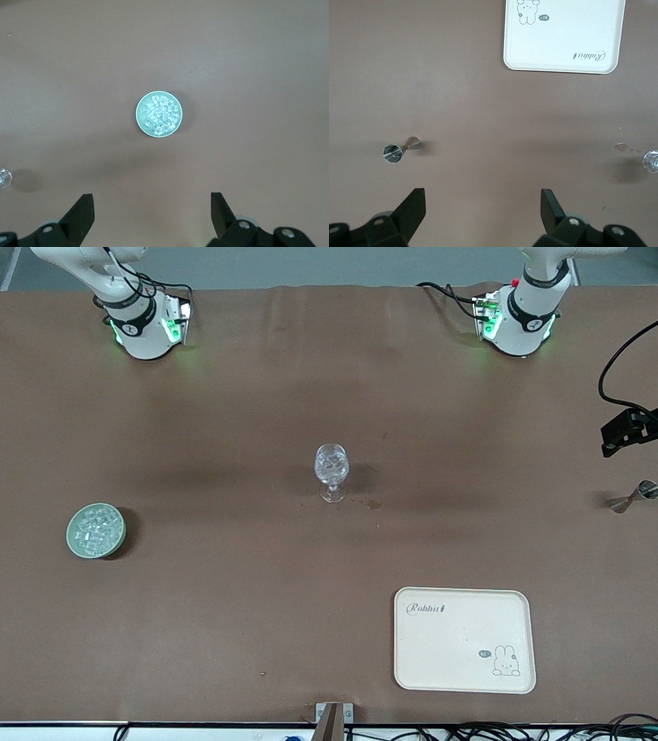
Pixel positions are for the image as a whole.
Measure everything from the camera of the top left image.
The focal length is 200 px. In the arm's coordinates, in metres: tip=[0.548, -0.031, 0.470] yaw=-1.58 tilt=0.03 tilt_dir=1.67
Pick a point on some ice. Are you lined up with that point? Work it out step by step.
Ice: at (161, 114)
Where the gripper would land: (164, 127)
Gap right in the picture ~ -0.008 m
Gap up in the picture ~ 0.038 m
Picture right, in the arm's axes = (cos(yaw), sin(yaw)) = (cos(-1.58), sin(-1.58)) = (-0.009, -1.000)
Picture up, in the arm's axes = (-sin(yaw), cos(yaw)) = (1.000, -0.009)
Move = gap right * picture right + gap up * picture up = -0.008 * (-0.009, -1.000) + 0.038 * (1.000, -0.009) = (0.038, 0.008) m
New position = tip + move = (0.548, -0.031) + (0.038, 0.008) = (0.586, -0.023) m
Length of the move = sqrt(0.038**2 + 0.008**2) = 0.039 m
Lined up (within 0.02 m)? 0.039 >= 0.02, so no
